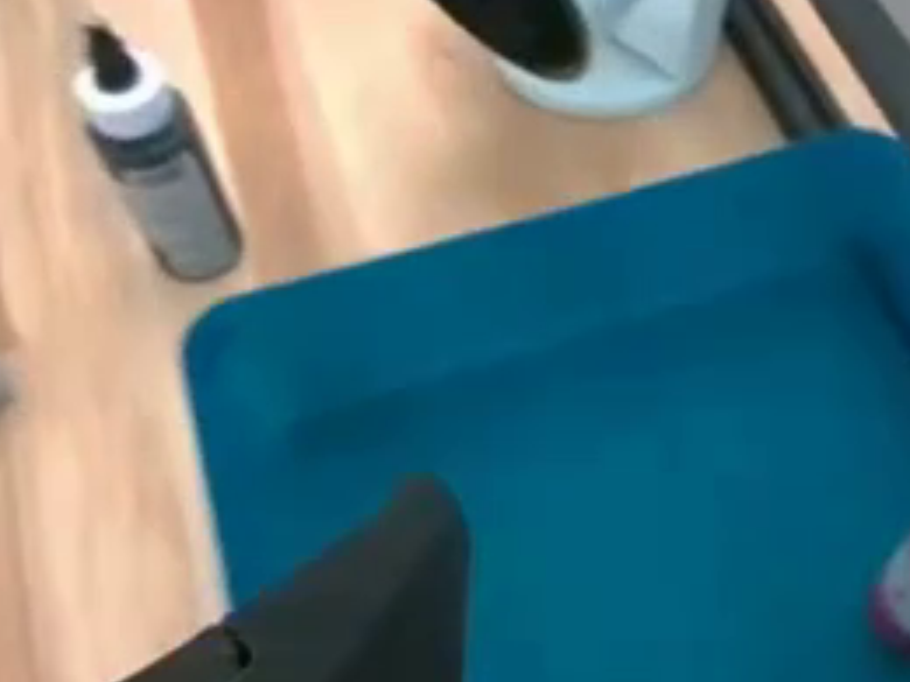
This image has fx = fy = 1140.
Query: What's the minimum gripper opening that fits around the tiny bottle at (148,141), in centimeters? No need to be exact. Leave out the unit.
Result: 3
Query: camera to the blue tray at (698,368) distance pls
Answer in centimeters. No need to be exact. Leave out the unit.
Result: 43
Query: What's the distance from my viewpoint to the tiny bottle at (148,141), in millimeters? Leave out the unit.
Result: 379
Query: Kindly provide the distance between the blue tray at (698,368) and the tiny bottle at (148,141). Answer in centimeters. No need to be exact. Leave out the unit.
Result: 21
